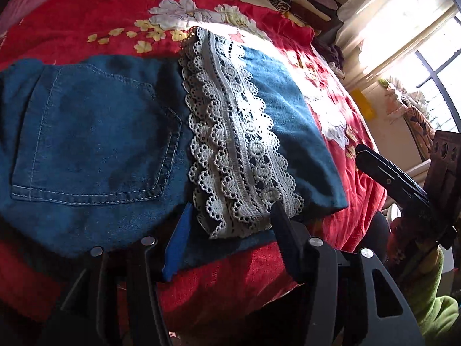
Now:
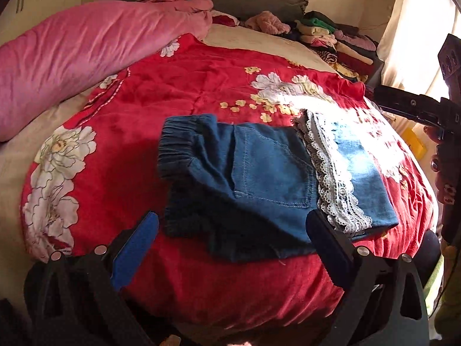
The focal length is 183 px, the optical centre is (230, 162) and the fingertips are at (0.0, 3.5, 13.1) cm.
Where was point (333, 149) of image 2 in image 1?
[239, 81]
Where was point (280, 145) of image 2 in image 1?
[139, 84]
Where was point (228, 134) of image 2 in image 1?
[30, 85]
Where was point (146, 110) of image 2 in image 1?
out of view
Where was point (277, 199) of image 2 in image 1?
[89, 190]
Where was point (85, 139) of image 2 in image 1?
out of view
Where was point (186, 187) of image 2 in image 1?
out of view
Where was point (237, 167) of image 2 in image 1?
[27, 139]
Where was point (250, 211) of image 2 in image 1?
[21, 229]
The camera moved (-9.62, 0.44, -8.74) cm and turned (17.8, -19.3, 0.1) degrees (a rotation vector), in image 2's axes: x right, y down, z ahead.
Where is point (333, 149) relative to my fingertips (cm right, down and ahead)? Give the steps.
In image 1: (239, 81)
Lens distortion: too large to triangulate
Estimated depth ≈ 24.6 cm
Right of the camera ≈ 15.6 cm
Down from the camera ≈ -2.0 cm
From the fingertips = (right, down, depth) − fingertips = (15.6, -2.0, 24.6) − (0.0, 3.5, 13.1) = (15.6, -5.5, 11.5) cm
Between the fingers? no
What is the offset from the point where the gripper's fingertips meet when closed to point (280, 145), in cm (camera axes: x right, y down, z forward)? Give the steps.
In image 1: (139, 84)
Lens distortion: too large to triangulate
Estimated depth ≈ 24.3 cm
Right of the camera ≈ 6.8 cm
Down from the camera ≈ -2.4 cm
From the fingertips = (right, down, depth) − fingertips = (6.8, -2.4, 24.3) − (0.0, 3.5, 13.1) = (6.8, -5.9, 11.2) cm
Between the fingers? no
